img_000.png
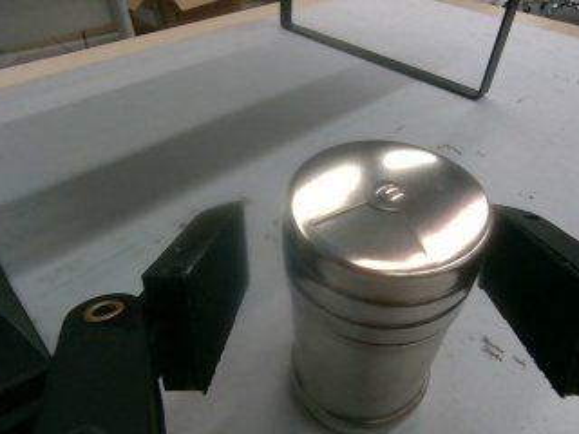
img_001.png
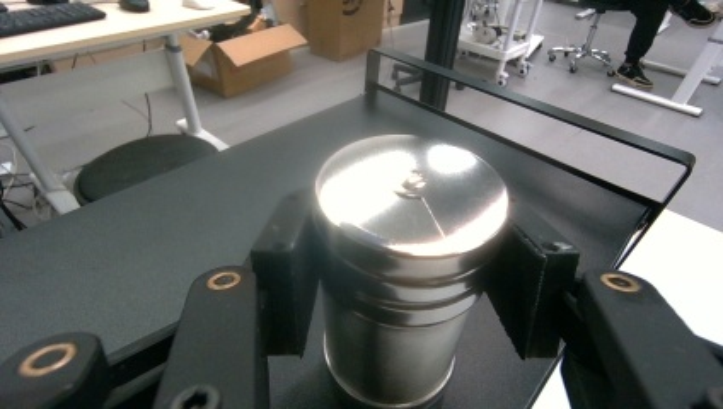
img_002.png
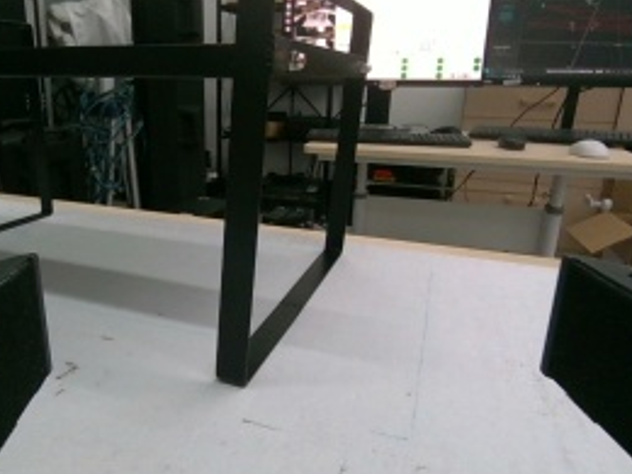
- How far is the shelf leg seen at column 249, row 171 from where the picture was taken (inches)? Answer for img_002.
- Looks like 8.2 inches.
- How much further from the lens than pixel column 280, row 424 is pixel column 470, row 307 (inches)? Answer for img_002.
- Just about 5.0 inches.
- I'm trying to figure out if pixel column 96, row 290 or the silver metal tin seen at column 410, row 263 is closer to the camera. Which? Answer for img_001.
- The silver metal tin seen at column 410, row 263 is in front.
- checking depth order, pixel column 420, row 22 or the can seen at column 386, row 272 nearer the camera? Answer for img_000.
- The can seen at column 386, row 272 is the nearer one.
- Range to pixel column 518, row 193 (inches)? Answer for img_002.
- It's 89.3 inches away.
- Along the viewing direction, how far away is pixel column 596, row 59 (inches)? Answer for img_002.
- It's about 59.8 inches away.
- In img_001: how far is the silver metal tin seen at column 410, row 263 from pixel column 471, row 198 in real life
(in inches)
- That's roughly 0.7 inches.
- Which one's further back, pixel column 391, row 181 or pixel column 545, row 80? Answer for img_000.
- That would be pixel column 545, row 80.
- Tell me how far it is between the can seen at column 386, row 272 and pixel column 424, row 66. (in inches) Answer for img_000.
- 11.8 inches or so.
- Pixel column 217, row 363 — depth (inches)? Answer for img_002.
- It's roughly 9.3 inches from the lens.
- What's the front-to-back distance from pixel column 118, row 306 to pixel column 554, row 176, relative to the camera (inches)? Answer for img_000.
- Looks like 5.2 inches.
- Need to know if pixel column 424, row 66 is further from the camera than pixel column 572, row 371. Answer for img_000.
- yep
